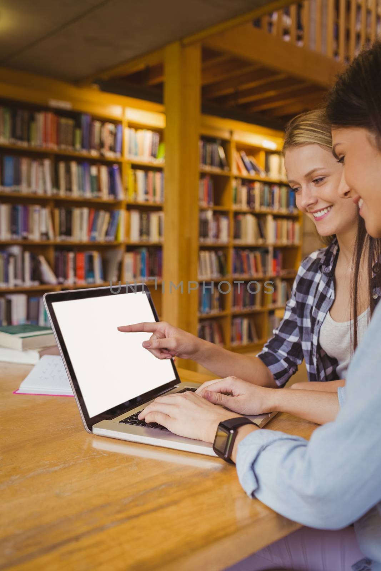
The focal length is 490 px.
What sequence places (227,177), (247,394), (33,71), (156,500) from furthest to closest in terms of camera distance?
1. (227,177)
2. (33,71)
3. (247,394)
4. (156,500)

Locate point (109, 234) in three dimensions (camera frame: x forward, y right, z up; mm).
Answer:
(4234, -697, 439)

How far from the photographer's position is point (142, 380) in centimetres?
110

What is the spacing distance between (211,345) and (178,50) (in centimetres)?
284

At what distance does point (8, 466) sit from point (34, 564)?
0.28 meters

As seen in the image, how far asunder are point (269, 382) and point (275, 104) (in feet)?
15.4

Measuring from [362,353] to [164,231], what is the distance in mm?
2986

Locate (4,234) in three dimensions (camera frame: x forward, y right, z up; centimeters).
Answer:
(367, -139, 38)

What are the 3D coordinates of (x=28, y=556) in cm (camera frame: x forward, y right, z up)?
(56, -18, -31)

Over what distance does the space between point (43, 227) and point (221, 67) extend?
2.10m

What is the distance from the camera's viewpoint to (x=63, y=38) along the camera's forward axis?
3479 millimetres

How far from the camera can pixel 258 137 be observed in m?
5.34

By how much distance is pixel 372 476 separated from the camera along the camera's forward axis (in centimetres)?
58

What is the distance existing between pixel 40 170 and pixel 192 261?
1405 mm

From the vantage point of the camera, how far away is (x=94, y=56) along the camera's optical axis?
3783 mm

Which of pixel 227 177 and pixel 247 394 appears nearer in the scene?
pixel 247 394

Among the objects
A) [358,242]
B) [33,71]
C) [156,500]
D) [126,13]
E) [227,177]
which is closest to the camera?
[156,500]

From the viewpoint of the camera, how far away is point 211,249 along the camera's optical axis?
200 inches

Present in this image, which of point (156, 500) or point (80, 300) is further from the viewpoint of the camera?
point (80, 300)

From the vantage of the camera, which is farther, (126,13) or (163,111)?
(163,111)

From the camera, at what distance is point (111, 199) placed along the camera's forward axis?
4.17 m

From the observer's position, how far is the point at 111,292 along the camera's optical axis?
1124 millimetres

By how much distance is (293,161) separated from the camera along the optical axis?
1439 millimetres
